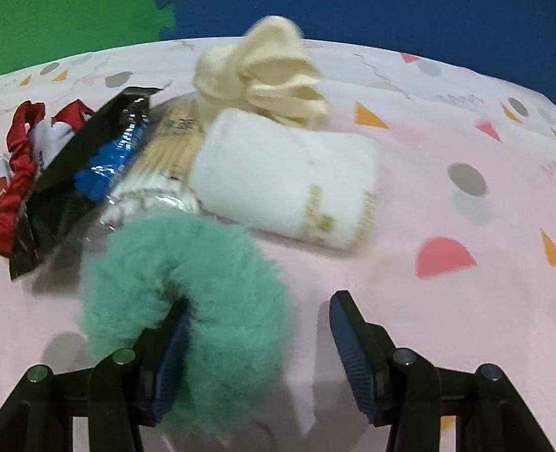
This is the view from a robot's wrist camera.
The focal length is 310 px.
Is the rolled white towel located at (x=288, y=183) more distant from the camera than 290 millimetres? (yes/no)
No.
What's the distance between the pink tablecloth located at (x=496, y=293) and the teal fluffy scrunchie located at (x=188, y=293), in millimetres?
148 millimetres.
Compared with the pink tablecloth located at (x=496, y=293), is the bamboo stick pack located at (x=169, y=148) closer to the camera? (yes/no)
No.
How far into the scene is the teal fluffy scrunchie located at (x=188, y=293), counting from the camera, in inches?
4.1 inches.
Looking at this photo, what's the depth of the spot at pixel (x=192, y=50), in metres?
0.284 metres.
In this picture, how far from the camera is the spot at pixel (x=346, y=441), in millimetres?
94 millimetres.
